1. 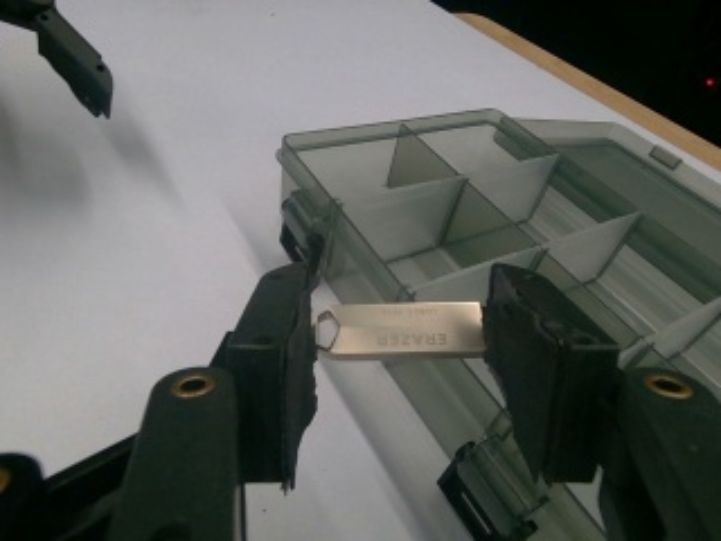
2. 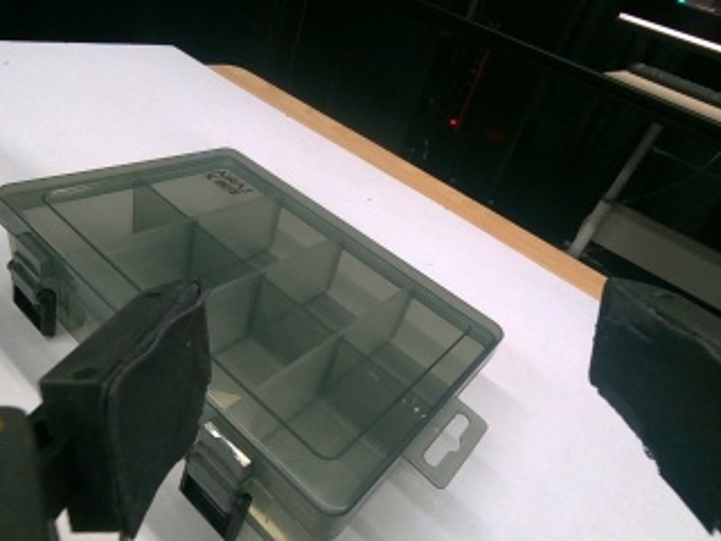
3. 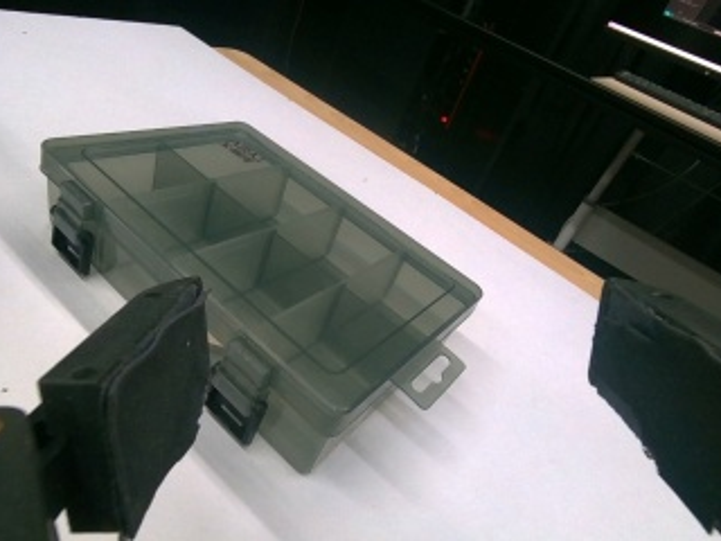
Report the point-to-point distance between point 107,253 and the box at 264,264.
Best guess: 7.6 cm.
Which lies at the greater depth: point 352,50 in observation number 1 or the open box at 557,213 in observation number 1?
Probably point 352,50 in observation number 1.
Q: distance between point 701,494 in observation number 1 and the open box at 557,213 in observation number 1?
It comes to 21.9 cm.
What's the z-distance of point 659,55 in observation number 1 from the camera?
Its depth is about 125.6 cm.
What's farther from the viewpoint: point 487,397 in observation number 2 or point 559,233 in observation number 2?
Looks like point 559,233 in observation number 2.
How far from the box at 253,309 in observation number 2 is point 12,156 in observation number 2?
Straight line: 21.4 cm.
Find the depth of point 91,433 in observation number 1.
Somewhere near 15.0 cm.
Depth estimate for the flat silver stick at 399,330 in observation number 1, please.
About 9.4 cm from the camera.
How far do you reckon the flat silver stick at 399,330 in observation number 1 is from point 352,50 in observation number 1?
They're about 37.5 cm apart.
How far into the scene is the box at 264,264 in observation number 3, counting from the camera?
Roughly 26.3 cm from the viewpoint.
